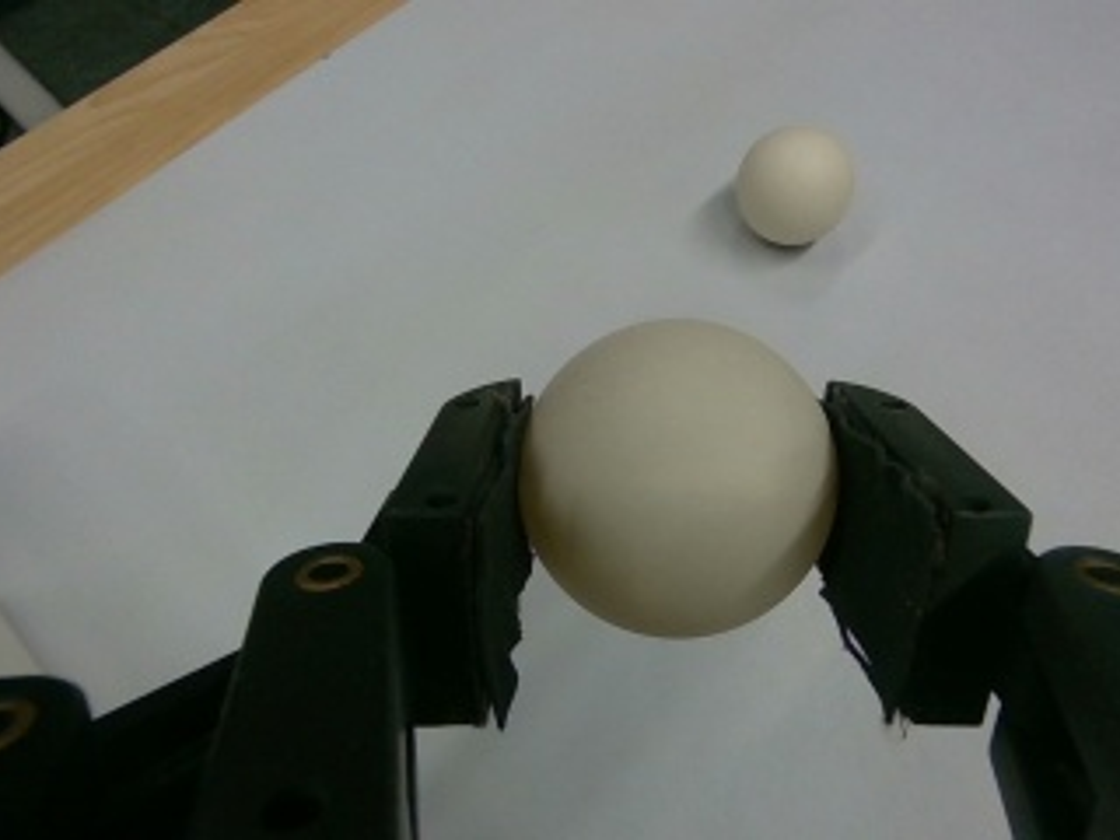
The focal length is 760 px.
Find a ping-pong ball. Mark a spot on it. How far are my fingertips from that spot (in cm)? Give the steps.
Where the fingertips would meet: pixel (666, 471), depth ≈ 11.4 cm
Ping-pong ball: pixel (796, 176), depth ≈ 24.9 cm
Ahead = object depth - fingertip depth = 24.9 - 11.4 = 13.5 cm
Right of the fingertips ≈ 5.4 cm
Down from the fingertips ≈ -8.7 cm
Straight-line distance = √(ahead² + right² + down²) = √(13.5² + 5.4² + (-8.7)²) = 16.9 cm
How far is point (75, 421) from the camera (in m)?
0.256
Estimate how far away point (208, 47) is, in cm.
37.7
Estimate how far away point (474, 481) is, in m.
0.080
